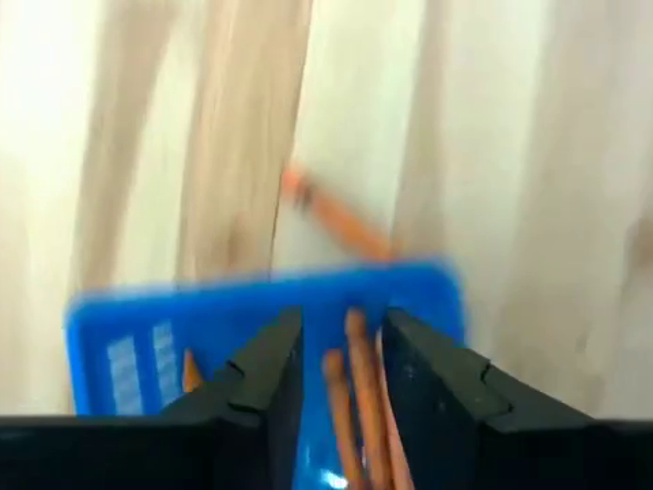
What's the z-distance of pixel [312, 215] from the camera?
A: 0.045 metres
B: 0.112 metres
C: 0.176 metres
D: 0.071 metres
C
What's the depth to pixel [53, 270]?
A: 1.485 metres
B: 0.365 metres
C: 0.736 metres
D: 0.181 metres
D
Would you say pixel [97, 124] lies more than 0.27 metres from where the camera is?
A: No
B: Yes
A
distance from pixel [193, 104] to pixel [53, 270]?
A: 0.052 metres
B: 0.030 metres
C: 0.092 metres
C
